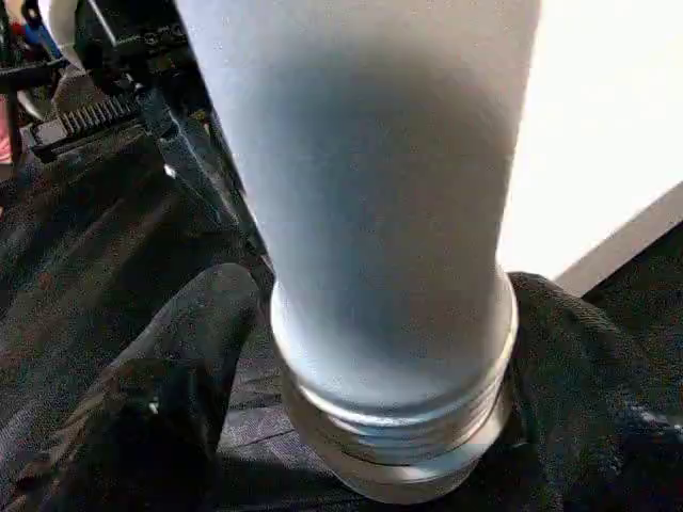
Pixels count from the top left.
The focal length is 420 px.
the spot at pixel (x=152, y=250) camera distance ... 0.214 m
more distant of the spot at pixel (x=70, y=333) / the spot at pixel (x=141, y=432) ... The spot at pixel (x=70, y=333)
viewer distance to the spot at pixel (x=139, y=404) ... 0.061 m
